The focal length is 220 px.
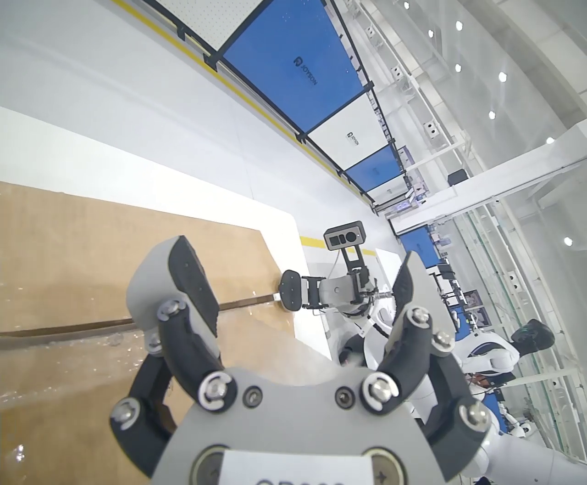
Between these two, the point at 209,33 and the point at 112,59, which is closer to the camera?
the point at 112,59

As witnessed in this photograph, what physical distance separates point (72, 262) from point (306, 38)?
2.654 metres

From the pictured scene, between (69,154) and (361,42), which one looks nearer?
(69,154)

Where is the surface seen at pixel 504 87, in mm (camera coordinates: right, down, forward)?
(3897, -2964, 3762)

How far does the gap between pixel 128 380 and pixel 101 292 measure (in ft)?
0.232

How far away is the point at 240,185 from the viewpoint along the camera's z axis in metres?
1.729

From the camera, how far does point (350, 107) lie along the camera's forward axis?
2875mm

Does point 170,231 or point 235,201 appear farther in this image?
point 235,201

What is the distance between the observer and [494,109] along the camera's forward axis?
426.3 centimetres

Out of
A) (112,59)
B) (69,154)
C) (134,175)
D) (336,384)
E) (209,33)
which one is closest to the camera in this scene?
(336,384)

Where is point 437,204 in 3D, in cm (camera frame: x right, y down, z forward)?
(340.4, -93.1, 533.1)

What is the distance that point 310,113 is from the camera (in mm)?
2837

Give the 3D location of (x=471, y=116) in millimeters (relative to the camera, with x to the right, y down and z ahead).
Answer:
(4004, -2927, 4836)

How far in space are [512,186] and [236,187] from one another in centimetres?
541.7

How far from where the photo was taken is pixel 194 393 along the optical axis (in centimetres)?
6.3

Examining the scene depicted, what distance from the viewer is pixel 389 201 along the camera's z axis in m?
5.592

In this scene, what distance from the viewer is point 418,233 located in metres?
6.104

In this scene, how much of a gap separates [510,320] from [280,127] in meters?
6.827

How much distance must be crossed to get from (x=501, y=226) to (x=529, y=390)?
12.589ft

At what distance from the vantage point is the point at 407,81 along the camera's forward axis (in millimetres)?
4652

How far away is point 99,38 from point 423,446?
6.589 ft

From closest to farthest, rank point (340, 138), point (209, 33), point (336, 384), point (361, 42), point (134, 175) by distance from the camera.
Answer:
1. point (336, 384)
2. point (134, 175)
3. point (209, 33)
4. point (340, 138)
5. point (361, 42)

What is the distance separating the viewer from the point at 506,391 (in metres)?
4.673
